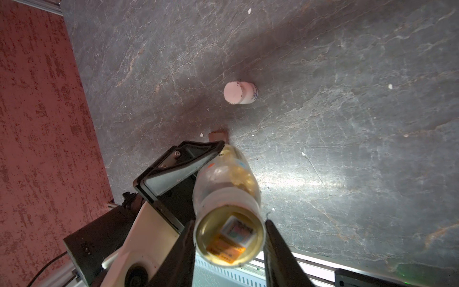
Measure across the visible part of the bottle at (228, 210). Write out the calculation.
Actual size ~ 8.6 cm
Edge pixels: (227, 144), (230, 266)
Size in the image = sqrt((230 - 227)**2 + (266 - 144)**2) = 122 px
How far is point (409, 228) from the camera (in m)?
0.23
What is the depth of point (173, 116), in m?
0.41
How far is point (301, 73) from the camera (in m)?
0.26
